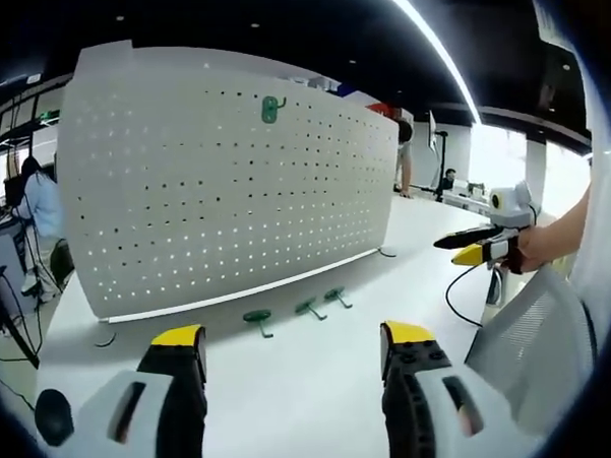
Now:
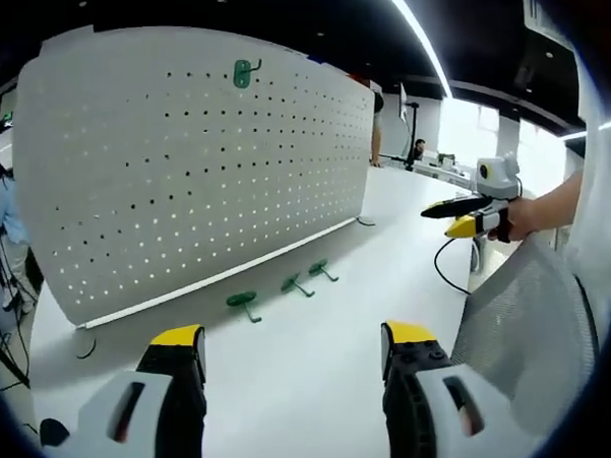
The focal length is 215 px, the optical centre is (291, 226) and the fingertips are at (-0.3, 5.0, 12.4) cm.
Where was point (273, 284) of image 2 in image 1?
[289, 306]
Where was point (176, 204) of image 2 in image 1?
[205, 225]
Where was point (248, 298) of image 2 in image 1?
[263, 316]
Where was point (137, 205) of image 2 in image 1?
[170, 222]
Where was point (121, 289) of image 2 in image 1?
[147, 294]
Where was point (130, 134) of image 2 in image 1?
[167, 158]
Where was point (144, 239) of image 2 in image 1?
[174, 252]
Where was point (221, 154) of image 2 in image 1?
[249, 183]
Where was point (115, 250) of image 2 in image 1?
[146, 258]
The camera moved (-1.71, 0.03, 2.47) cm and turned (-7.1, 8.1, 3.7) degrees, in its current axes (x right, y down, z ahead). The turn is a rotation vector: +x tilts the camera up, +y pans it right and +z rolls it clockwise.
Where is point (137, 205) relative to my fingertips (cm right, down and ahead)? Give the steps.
In image 1: (170, 222)
Lens distortion: too large to triangulate
Depth by eye ≈ 21.0 cm
Right of the camera ≈ -18.5 cm
Down from the camera ≈ -2.5 cm
From the fingertips = (right, down, depth) − fingertips = (-18.5, -2.5, 21.0) − (-0.3, 5.0, 12.4) = (-18.2, -7.5, 8.6) cm
Is that point where the fingertips would close? no
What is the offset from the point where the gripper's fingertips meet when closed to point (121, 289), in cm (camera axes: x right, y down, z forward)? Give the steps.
In image 1: (147, 294)
Lens distortion: too large to triangulate
Depth by eye ≈ 21.8 cm
Right of the camera ≈ -23.4 cm
Down from the camera ≈ 8.7 cm
From the fingertips = (right, down, depth) − fingertips = (-23.4, 8.7, 21.8) − (-0.3, 5.0, 12.4) = (-23.1, 3.7, 9.4) cm
Is that point where the fingertips would close? no
